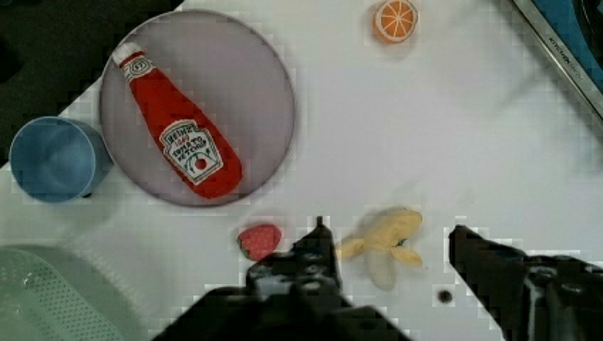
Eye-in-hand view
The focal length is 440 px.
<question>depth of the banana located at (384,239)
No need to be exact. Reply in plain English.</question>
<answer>549 mm, roughly.</answer>
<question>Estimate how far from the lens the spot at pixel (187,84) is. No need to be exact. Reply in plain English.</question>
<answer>Somewhere near 557 mm.</answer>
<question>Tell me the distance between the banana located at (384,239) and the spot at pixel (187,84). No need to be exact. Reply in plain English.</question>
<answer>317 mm or so.</answer>
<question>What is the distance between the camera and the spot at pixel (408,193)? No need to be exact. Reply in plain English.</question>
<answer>I'd estimate 568 mm.</answer>
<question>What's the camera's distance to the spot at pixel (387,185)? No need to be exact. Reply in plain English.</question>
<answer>Maybe 568 mm.</answer>
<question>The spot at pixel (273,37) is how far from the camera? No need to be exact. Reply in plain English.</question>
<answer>The spot at pixel (273,37) sits about 567 mm away.</answer>
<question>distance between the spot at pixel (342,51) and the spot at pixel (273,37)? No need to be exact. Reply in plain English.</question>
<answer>Somewhere around 90 mm.</answer>
